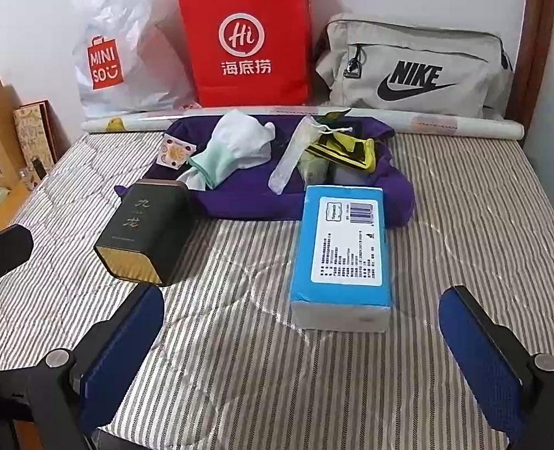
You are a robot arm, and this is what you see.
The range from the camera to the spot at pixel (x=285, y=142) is fifty-five centimetres.
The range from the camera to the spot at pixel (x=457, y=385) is twenty-seven centimetres.
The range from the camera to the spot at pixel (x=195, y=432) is twenty-seven centimetres.
